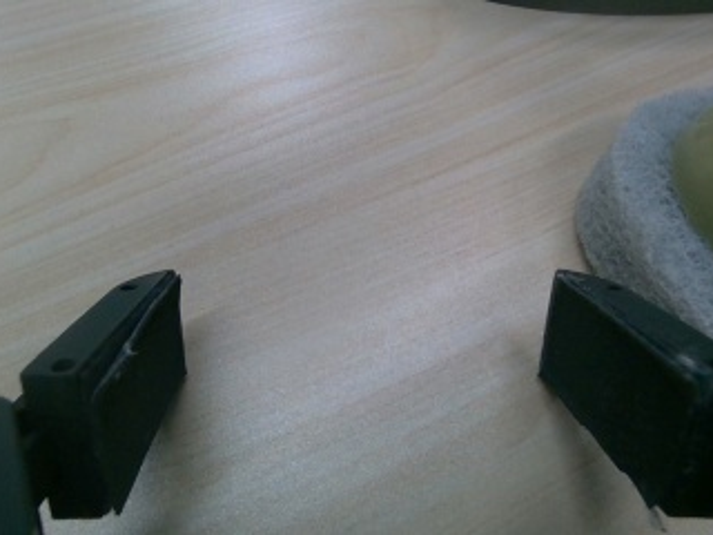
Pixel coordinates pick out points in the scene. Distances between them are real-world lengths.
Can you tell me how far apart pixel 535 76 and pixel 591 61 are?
0.073ft

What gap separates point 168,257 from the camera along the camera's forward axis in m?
0.12

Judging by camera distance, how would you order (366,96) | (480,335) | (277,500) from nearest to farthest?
(277,500) < (480,335) < (366,96)

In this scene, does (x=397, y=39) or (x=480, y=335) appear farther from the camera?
(x=397, y=39)

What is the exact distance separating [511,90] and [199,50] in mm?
101

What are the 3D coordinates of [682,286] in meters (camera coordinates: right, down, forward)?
(0.063, 0.004, 0.099)

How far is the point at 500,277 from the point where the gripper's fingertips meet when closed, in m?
0.04

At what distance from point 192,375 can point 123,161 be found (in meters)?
0.07

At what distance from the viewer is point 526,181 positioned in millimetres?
137

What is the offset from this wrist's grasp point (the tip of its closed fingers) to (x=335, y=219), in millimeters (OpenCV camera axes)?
(-6, -20, 11)

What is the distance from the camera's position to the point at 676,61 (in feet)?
0.56

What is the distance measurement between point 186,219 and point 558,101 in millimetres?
118

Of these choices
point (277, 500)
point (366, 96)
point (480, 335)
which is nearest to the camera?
point (277, 500)

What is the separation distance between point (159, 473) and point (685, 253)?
0.372ft

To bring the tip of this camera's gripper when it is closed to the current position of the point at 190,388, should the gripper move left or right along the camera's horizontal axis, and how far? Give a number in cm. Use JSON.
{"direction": "left", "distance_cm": 3.6}

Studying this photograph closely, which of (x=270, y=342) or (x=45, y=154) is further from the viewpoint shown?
(x=45, y=154)

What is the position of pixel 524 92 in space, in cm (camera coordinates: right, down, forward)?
(5.2, -5.5, 15.6)

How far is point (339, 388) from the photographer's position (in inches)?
4.07

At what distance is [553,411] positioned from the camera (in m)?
0.10

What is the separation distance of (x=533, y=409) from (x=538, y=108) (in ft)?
0.31

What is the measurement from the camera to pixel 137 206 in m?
0.12

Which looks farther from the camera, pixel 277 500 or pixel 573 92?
pixel 573 92

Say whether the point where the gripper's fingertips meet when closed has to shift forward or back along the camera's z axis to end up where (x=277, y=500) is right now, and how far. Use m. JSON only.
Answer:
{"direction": "back", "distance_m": 0.023}

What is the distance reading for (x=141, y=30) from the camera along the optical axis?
15.9 cm

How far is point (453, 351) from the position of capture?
0.11 meters

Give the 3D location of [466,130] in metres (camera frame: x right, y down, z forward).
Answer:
(0.032, -0.040, 0.145)

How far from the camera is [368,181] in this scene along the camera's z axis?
0.434ft
